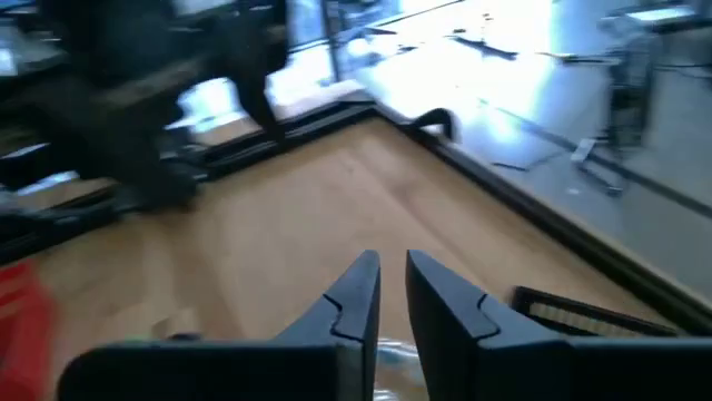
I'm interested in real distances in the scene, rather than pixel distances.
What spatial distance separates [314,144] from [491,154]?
1.540 m

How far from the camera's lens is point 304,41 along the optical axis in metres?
3.258

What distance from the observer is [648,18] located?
2.594 meters

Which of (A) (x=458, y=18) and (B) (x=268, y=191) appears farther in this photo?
(A) (x=458, y=18)

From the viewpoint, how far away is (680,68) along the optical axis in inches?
91.86

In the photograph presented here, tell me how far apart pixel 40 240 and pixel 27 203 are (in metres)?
0.121

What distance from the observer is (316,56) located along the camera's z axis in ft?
10.449

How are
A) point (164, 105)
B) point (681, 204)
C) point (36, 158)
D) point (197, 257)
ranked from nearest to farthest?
point (36, 158), point (164, 105), point (197, 257), point (681, 204)

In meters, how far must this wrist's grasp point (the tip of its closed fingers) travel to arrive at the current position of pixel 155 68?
0.175

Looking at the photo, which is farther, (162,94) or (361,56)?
(361,56)

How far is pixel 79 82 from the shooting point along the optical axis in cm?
17.2

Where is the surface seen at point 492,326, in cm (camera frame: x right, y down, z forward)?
(2.2, 2.2, 6.2)

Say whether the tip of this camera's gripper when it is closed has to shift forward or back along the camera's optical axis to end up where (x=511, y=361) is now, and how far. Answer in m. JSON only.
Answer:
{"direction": "back", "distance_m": 0.061}

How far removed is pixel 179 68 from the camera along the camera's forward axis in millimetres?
202

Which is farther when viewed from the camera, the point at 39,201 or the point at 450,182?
the point at 39,201

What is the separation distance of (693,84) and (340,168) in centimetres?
269.2

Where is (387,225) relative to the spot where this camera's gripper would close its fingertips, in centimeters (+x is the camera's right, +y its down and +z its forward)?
(1.8, 1.2, 32.6)

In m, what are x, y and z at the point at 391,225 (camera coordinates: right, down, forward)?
(0.033, 0.031, 0.435)

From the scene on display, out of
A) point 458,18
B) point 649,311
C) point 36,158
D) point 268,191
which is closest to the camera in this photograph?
point 36,158

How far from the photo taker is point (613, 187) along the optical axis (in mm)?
1597

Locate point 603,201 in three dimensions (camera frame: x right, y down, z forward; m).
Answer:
(1.044, 0.006, 1.560)

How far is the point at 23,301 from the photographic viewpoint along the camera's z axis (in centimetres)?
35.1

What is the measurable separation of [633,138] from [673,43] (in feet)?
5.072

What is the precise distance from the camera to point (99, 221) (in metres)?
0.505

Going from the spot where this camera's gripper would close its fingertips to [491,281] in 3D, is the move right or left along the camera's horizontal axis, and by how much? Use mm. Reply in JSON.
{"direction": "right", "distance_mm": 116}

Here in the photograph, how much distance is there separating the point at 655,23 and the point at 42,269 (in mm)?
3502
